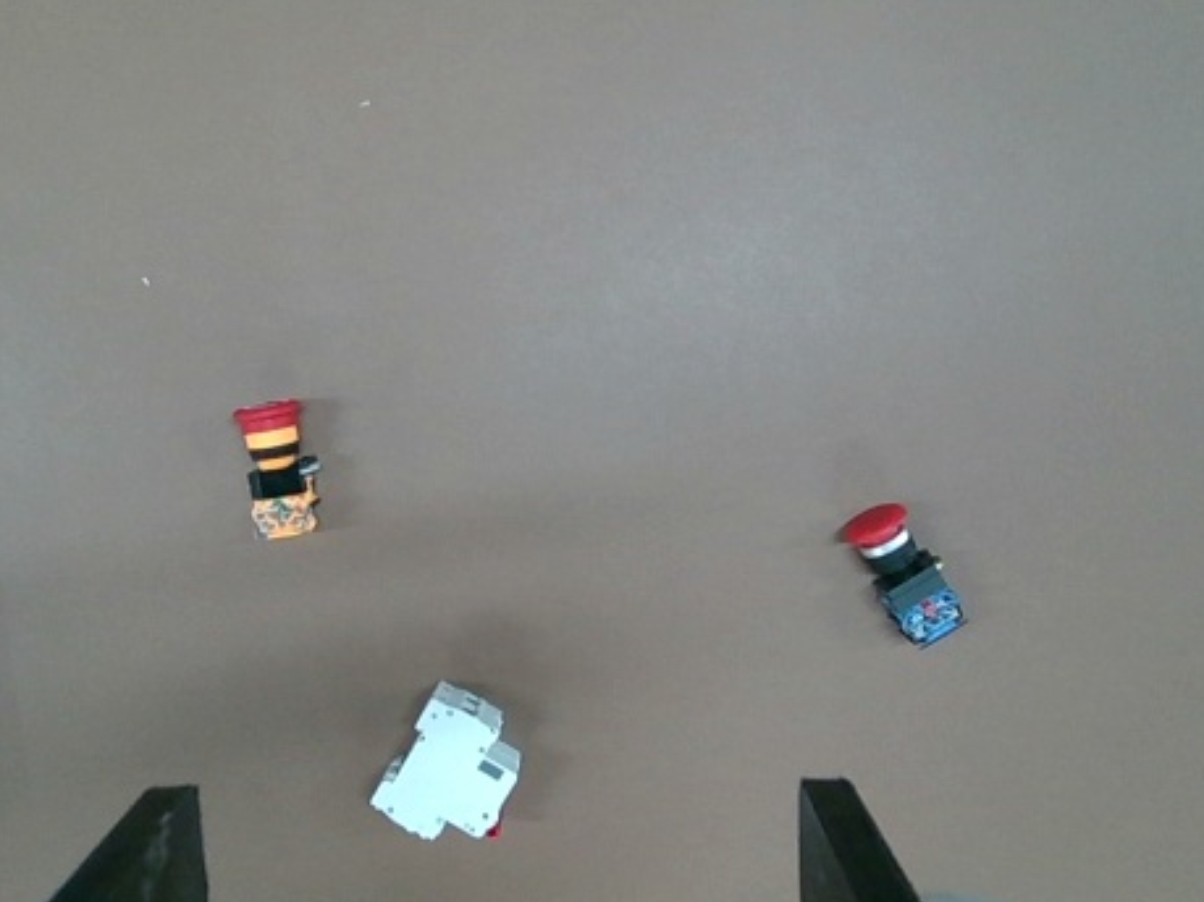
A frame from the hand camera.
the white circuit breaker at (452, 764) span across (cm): 6.3
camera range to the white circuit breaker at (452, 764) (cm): 58.1
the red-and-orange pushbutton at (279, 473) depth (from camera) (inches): 22.8
